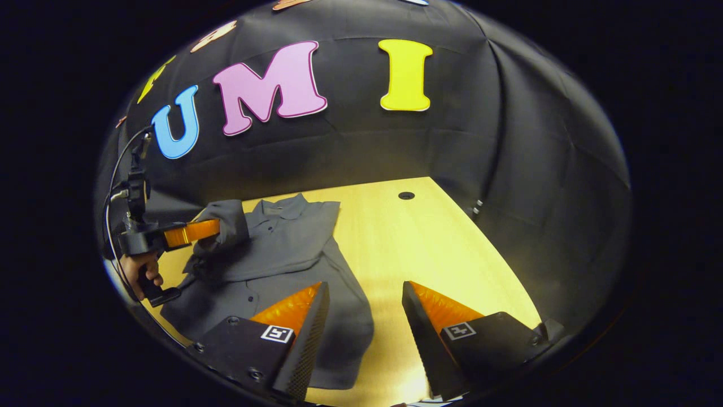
1. Say which is more distant from the camera: the table located at (429,249) or the point at (352,121).
the point at (352,121)
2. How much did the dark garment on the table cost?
Can't tell from the photo.
3. The point at (266,111) — depth in millimeters?
407 mm
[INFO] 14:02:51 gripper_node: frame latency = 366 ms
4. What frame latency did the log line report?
The log line reported a frame latency of 366 ms.
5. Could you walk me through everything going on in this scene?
A dark garment with a collar lies partly folded on a light wooden table, and a hand at the left is holding a black and orange gripper over it. Another pair of black and orange gripper jaws reaches in from the bottom of the view. Behind the table hangs a black cloth backdrop with colorful letters on it, including a blue U, a pink M and a yellow I.
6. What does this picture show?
It shows a fisheye view of a dark collared garment being handled with grippers on a wooden table, in front of a black backdrop with colorful letters.
